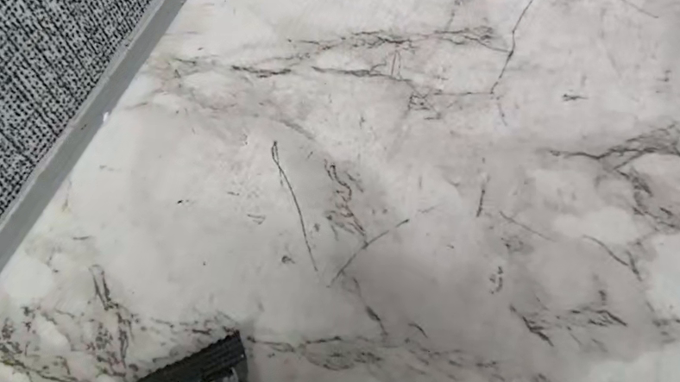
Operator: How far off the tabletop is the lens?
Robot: 202 mm
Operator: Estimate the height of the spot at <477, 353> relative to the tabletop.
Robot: 0 mm
